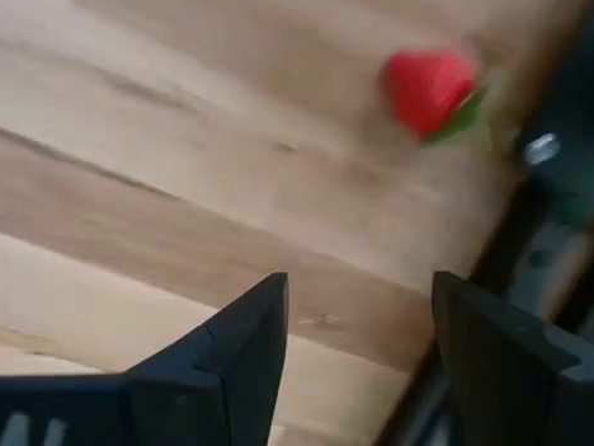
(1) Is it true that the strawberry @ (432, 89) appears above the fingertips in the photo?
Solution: Yes.
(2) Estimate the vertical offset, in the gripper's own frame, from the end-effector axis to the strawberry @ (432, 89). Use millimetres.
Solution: The gripper's vertical error to the strawberry @ (432, 89), expressed in its own frame, is 47mm up.
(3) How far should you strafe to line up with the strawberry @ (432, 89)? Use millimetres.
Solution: 27mm right to line up with the strawberry @ (432, 89).
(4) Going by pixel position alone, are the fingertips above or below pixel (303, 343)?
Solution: In the camera image, the fingertips are above pixel (303, 343).
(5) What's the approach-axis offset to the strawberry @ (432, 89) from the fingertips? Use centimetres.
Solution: It's 6.2cm.
